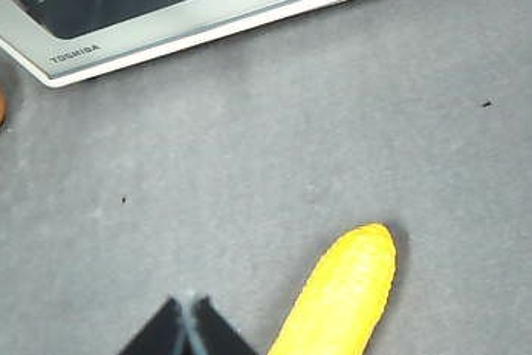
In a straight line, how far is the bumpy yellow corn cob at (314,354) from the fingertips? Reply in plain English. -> Right now, the bumpy yellow corn cob at (314,354) is 23.0 centimetres from the gripper tips.
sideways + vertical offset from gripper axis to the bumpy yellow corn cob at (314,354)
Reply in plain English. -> The sideways and vertical offset from the gripper's axis to the bumpy yellow corn cob at (314,354) is 6.2 centimetres right and 13.4 centimetres down.
